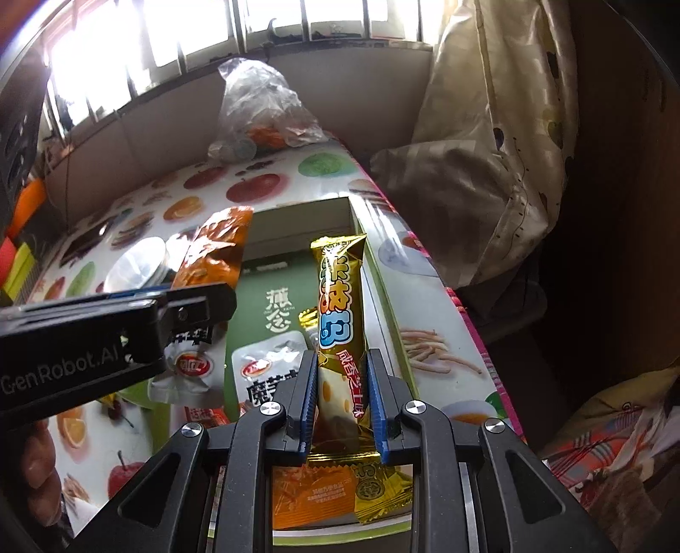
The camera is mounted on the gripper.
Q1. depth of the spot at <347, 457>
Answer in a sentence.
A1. The spot at <347, 457> is at a depth of 9.1 centimetres.

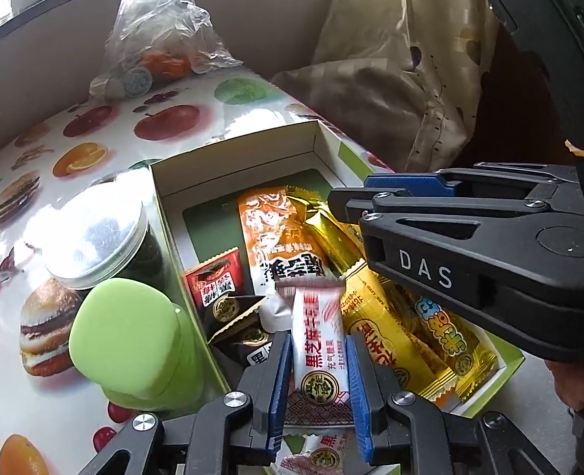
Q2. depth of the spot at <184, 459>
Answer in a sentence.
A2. The spot at <184, 459> is at a depth of 6.2 centimetres.

